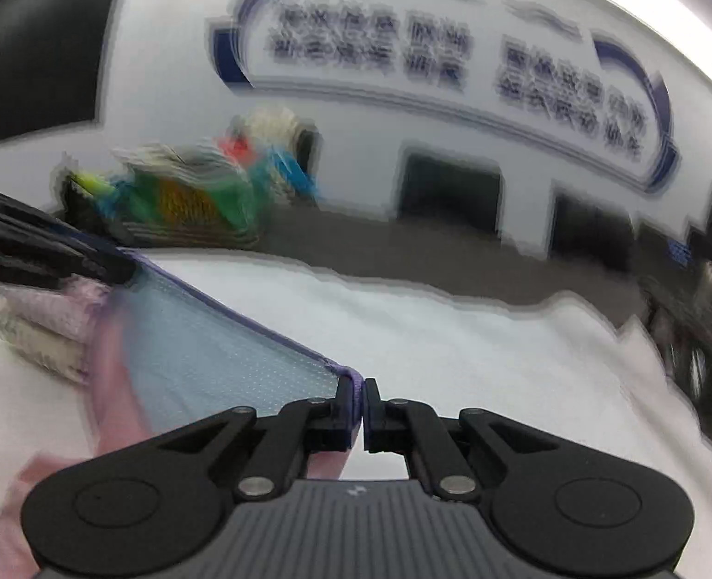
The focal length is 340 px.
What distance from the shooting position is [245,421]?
0.267 ft

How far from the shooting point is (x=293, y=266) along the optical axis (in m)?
0.521

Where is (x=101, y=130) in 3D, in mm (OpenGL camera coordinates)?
(-1857, 1182, -1802)

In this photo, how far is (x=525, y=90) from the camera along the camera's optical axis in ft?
6.319

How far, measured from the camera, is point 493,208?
4.577 feet

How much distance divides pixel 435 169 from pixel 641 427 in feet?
4.404

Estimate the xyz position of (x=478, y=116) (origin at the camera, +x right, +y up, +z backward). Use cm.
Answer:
(84.4, 120.4, -206.5)

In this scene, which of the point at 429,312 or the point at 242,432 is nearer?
the point at 242,432

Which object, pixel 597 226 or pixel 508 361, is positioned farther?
pixel 597 226

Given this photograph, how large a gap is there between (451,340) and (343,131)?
2.157 metres

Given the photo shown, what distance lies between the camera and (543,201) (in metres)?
2.231

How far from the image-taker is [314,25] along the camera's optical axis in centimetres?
189.9

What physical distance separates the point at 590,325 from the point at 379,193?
2079 mm

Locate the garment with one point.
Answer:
[230,353]

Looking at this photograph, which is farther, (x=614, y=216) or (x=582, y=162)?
(x=582, y=162)

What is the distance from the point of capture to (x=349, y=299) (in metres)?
0.456

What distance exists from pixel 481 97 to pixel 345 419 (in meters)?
2.509

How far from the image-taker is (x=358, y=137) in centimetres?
222.6
